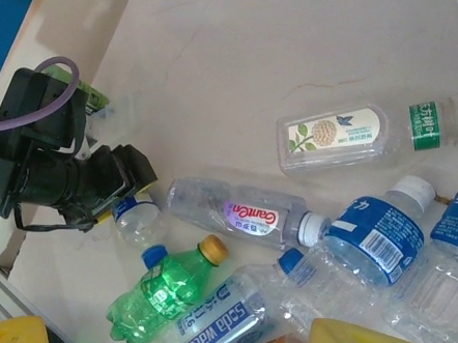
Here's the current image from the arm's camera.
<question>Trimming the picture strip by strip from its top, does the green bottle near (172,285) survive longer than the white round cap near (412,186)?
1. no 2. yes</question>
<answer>2</answer>
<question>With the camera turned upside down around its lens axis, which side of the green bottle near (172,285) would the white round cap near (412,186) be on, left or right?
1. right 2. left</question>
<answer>2</answer>
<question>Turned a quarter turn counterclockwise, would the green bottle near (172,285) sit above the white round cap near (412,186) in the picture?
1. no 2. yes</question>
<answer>1</answer>
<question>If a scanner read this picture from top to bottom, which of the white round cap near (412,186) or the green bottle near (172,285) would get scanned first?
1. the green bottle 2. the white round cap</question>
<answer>2</answer>
